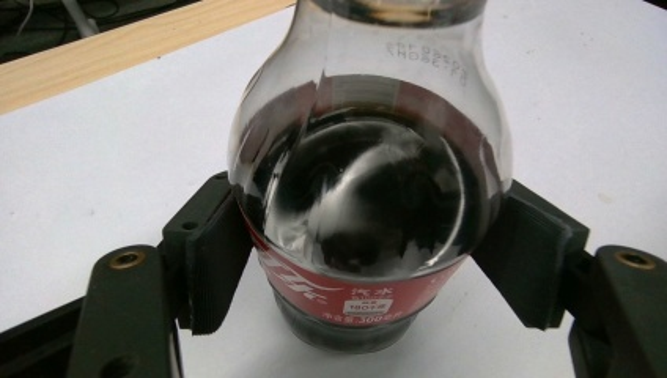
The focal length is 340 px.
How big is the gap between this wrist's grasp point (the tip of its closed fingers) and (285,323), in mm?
77

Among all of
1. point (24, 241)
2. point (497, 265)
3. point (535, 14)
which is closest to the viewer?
point (497, 265)

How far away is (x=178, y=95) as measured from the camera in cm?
23.4

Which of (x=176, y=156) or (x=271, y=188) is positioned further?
(x=176, y=156)

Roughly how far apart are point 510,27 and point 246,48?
21.9 cm

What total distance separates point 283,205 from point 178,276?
2.8 centimetres

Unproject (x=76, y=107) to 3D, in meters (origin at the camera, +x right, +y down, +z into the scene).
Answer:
(-0.173, -0.055, 0.227)

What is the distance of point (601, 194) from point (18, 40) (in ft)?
6.086

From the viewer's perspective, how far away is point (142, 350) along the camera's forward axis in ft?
0.158

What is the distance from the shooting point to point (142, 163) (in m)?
0.201

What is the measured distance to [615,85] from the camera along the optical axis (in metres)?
0.245

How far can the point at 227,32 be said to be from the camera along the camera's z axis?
27.6 cm

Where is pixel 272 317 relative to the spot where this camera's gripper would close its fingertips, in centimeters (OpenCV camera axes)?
(-3.7, 5.5, 4.1)

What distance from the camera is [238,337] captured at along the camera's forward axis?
148mm

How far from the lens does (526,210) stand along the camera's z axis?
0.271 feet

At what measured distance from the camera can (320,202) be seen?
6.8cm

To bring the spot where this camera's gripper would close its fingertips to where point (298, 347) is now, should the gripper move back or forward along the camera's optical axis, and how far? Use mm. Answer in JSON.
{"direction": "forward", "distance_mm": 35}

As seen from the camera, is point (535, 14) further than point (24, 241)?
Yes

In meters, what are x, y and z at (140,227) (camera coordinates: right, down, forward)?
(-0.101, 0.020, 0.177)

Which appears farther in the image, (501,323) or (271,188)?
(501,323)

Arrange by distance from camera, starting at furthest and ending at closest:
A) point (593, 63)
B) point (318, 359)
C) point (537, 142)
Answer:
point (593, 63) > point (537, 142) > point (318, 359)

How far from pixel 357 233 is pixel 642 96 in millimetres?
282

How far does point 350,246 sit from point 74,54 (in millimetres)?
346

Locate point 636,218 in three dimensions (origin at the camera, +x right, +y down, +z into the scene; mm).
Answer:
(164, 16, 184)

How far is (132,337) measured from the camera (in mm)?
50

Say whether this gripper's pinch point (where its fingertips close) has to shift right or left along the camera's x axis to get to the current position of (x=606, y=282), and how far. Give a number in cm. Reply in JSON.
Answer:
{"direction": "right", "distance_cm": 4.0}
